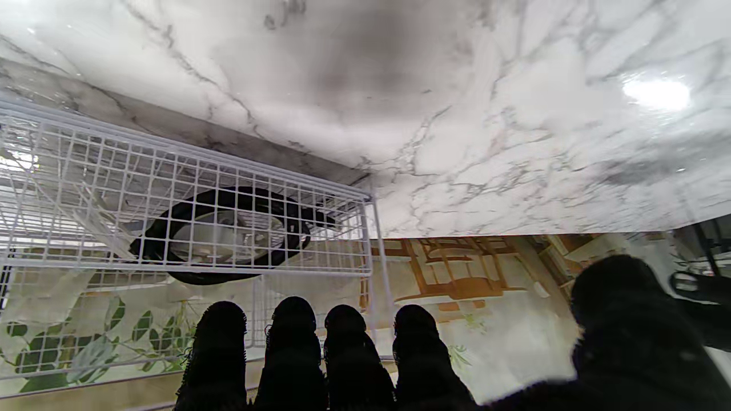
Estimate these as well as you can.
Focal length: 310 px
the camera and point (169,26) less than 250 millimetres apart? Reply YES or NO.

YES.

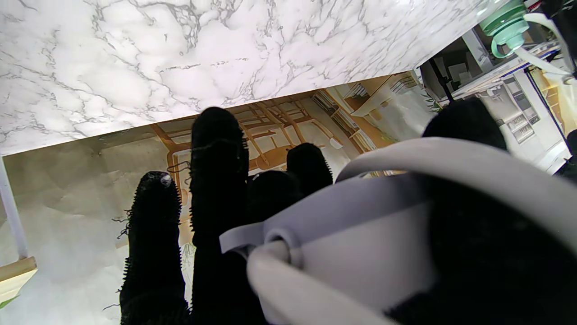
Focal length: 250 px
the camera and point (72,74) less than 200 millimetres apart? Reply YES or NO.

NO.

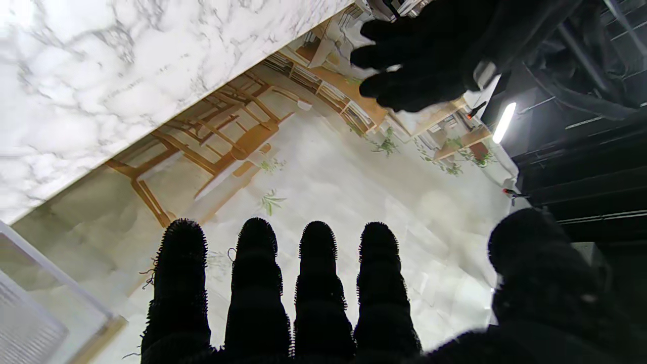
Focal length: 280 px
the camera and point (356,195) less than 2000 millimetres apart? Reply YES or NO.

YES.

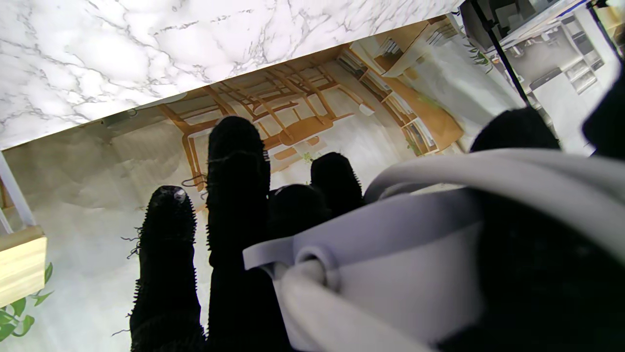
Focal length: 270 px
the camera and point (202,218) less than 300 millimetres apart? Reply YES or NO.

NO.

